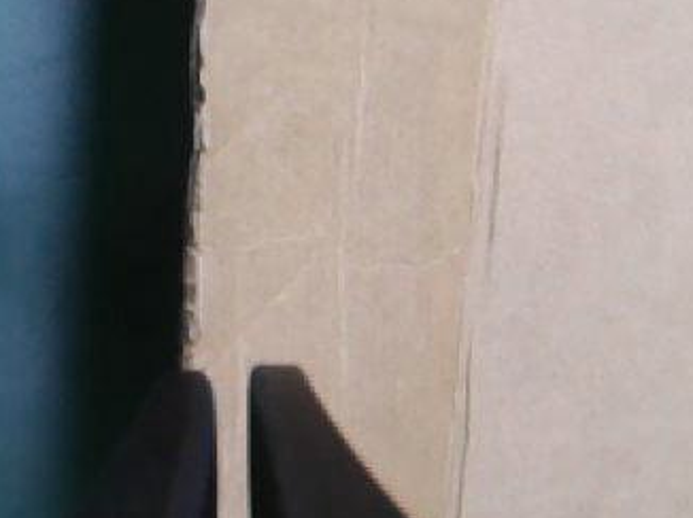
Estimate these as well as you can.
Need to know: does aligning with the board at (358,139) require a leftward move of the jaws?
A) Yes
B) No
B

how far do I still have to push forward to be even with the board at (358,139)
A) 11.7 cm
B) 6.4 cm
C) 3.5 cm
A

